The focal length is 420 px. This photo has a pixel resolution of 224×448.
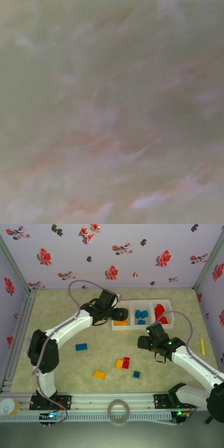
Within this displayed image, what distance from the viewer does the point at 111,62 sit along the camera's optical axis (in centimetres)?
22.0

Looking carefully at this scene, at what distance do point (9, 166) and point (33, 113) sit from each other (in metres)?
0.03

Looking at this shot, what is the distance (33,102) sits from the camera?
0.22 m

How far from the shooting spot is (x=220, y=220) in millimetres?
195

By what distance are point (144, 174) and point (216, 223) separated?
0.04 m

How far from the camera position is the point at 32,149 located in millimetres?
219

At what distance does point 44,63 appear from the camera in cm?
22.7

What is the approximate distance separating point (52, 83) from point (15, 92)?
0.85 inches

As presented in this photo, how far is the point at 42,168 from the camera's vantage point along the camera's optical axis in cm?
21.6

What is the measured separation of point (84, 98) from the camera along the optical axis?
219mm

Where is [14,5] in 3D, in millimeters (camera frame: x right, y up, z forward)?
(-55, 60, 237)

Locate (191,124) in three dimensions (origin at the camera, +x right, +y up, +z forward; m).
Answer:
(0.039, -0.006, 0.206)

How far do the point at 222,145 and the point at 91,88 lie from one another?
0.238ft

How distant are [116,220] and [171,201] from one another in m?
0.03

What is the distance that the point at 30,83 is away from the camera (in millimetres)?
226

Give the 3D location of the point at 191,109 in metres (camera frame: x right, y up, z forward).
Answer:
(0.039, 0.001, 0.207)

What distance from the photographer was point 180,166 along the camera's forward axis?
0.20 m

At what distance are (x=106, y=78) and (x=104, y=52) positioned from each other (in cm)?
1.4
